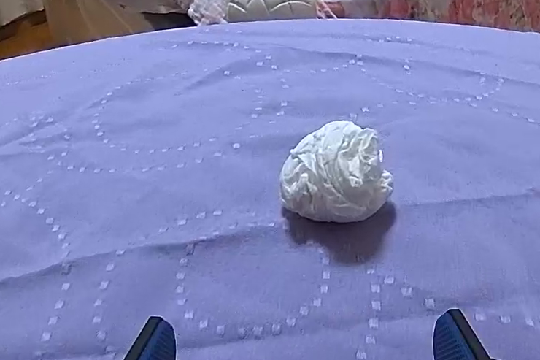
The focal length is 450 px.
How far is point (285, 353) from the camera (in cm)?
14.2
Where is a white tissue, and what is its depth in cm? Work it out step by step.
Pixel: (335, 178)
Opposite edges: (282, 171), (387, 171)
Apparent size = 387 - 282 = 105 px
True size ≈ 4.1 cm
Distance = focal length * true size / apparent size = 450 * 4.1 / 105 = 17.6 cm
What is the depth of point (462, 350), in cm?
9.3
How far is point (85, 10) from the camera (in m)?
1.157
